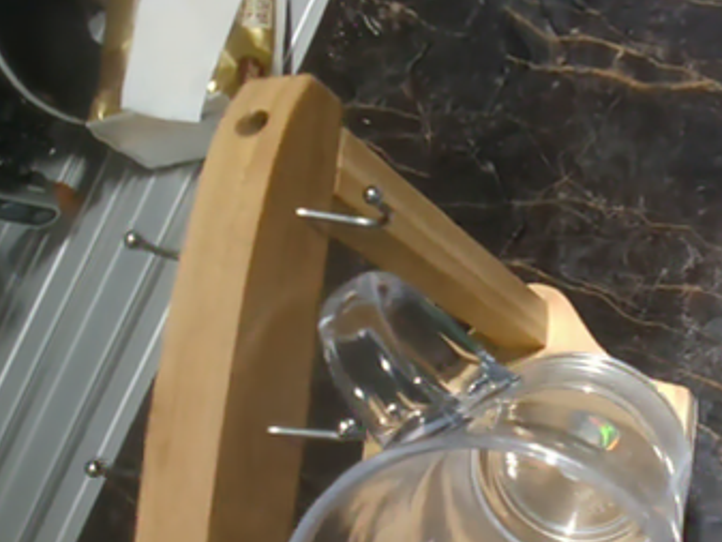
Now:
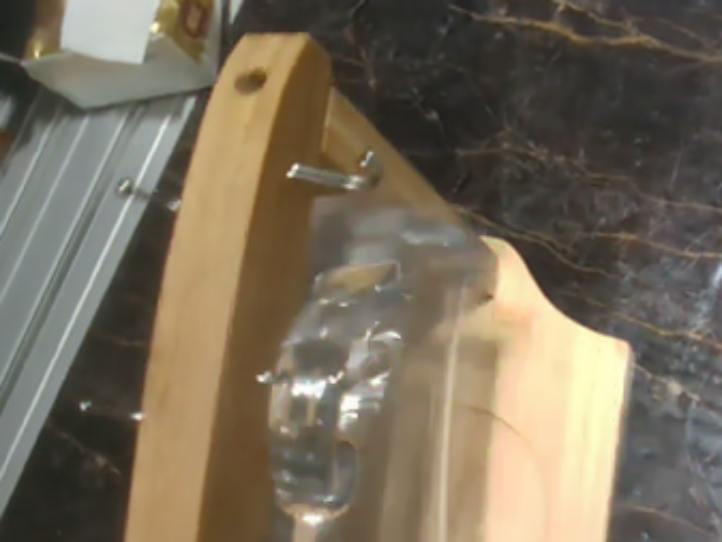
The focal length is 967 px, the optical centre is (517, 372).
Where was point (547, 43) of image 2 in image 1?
[606, 90]
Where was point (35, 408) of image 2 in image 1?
[94, 466]
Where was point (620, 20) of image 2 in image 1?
[681, 64]
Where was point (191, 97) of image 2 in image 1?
hidden
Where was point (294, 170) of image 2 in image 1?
[302, 210]
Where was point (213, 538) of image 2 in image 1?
out of view
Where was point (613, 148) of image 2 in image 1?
[676, 196]
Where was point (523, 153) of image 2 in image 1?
[581, 203]
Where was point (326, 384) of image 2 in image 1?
moved
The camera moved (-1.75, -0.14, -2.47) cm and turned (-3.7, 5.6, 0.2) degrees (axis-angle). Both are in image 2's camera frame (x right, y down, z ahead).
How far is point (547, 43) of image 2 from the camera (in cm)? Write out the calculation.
Same point in image 1: (606, 90)
Lens distortion: small
Without the rotation = (606, 90) rotated by (3.7, -5.6, -0.2) degrees = (511, 22)
Parallax in x = 511 - 547 = -36 px
Pixels from centre = 511 - 517 = -6 px
Depth = (focal length × move right - pixels from centre × move ahead) / parallax = (967 × (-1.75) - (-6) × (-2.47)) / (-36) = (-1692.25 - 14.82) / (-36) = -1707.07 / (-36) = 47.4 cm
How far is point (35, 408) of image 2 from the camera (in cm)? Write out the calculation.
Same point in image 1: (94, 466)
Lens distortion: small
Without the rotation = (94, 466) rotated by (3.7, -5.6, -0.2) degrees = (-22, 408)
Parallax in x = -22 - 35 = -57 px
Pixels from centre = -22 - 517 = -539 px
Depth = (focal length × move right - pixels from centre × move ahead) / parallax = (967 × (-1.75) - (-539) × (-2.47)) / (-57) = (-1692.25 - 1331.33) / (-57) = -3023.58 / (-57) = 53.0 cm
